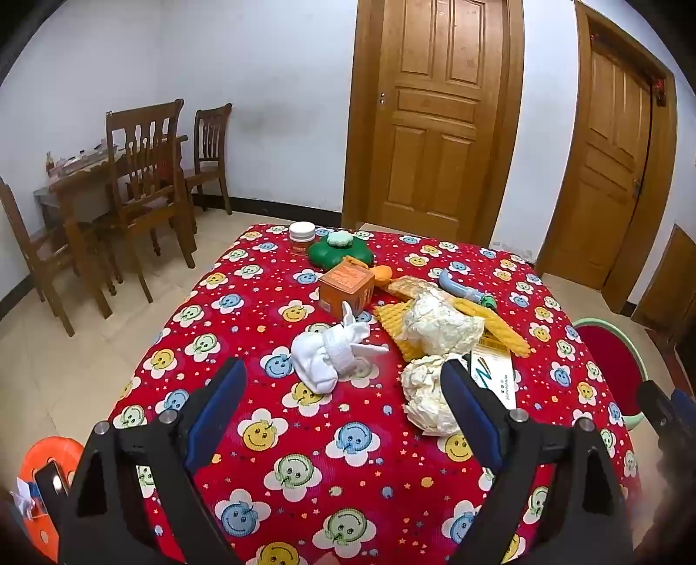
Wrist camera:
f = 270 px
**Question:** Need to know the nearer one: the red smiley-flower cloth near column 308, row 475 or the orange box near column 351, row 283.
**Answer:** red smiley-flower cloth

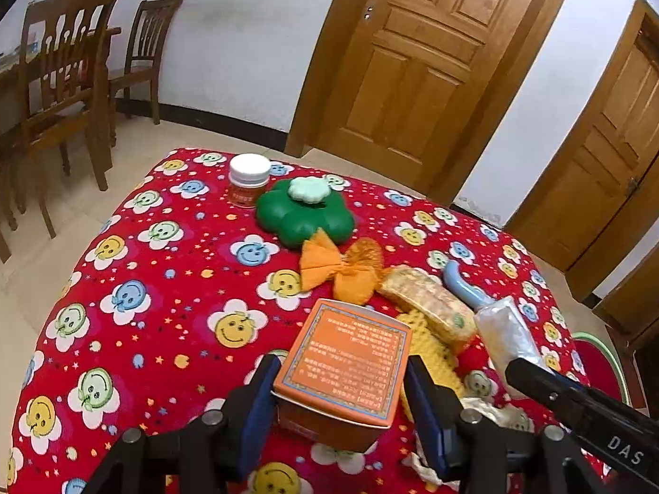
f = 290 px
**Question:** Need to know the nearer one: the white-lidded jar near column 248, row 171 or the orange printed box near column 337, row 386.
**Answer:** orange printed box

